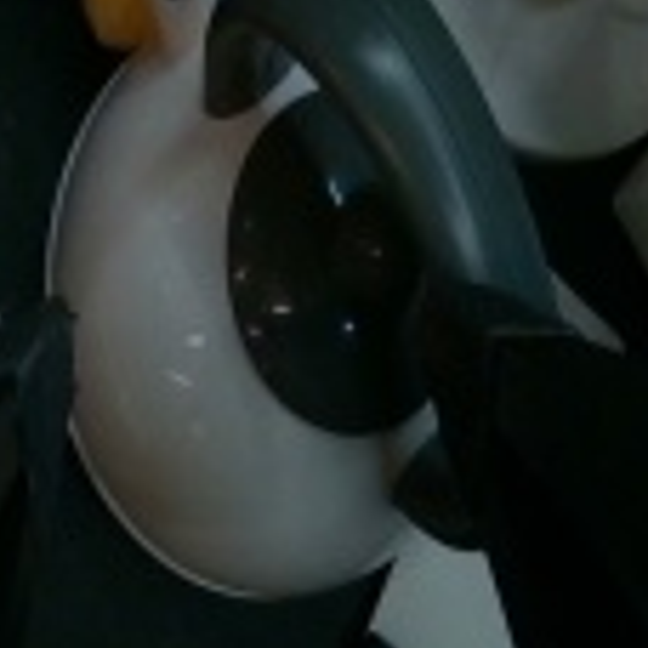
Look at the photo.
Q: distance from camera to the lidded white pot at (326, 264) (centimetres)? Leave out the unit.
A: 19.8
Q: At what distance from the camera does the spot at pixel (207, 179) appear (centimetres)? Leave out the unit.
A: 20.8
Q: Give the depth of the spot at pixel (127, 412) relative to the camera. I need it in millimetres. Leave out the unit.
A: 215
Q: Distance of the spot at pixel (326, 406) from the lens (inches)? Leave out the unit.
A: 8.0
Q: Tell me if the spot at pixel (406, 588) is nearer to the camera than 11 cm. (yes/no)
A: No
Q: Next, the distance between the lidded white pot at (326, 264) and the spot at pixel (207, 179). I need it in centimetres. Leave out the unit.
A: 3.3
